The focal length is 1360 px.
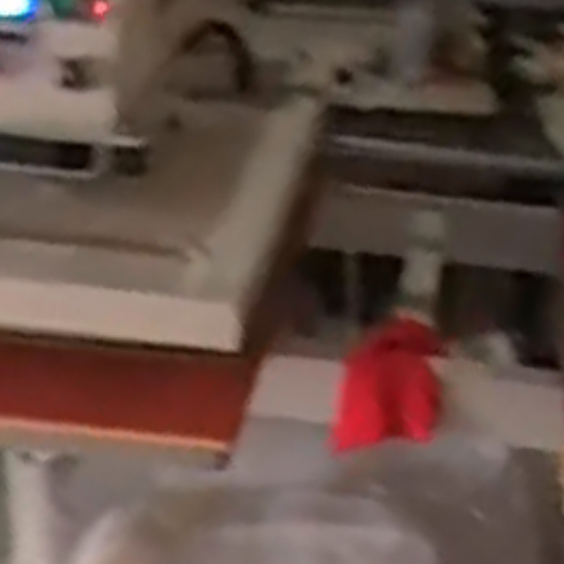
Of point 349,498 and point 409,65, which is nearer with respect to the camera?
point 349,498

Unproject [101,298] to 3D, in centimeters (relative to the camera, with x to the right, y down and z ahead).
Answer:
(-14.5, 1.4, 111.1)

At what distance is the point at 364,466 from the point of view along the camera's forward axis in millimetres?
1555

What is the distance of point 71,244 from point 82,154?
0.252ft

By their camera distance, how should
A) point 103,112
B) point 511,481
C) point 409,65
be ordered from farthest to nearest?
point 409,65 > point 511,481 > point 103,112

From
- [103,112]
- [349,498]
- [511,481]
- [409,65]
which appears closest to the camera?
[103,112]

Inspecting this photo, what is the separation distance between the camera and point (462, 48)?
2019mm

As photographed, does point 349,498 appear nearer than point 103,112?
No

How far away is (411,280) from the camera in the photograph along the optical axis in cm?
170.3

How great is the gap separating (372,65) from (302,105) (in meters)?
0.576

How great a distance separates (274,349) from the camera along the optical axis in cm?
137.6

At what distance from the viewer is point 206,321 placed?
3.572 feet

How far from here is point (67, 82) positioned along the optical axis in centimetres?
111.2

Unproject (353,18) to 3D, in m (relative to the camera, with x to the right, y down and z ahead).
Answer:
(0.106, -0.386, 2.026)

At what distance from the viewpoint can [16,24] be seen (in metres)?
1.133

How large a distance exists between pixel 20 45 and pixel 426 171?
41.92 inches

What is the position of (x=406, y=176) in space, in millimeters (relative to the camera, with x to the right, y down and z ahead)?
(195, -164, 2118)

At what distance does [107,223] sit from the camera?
45.87 inches

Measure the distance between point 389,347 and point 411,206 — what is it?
62.0 centimetres

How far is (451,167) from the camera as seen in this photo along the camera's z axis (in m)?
2.074

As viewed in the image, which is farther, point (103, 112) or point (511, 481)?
point (511, 481)

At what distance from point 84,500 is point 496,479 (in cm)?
55.0

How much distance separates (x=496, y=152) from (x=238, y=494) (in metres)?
0.796
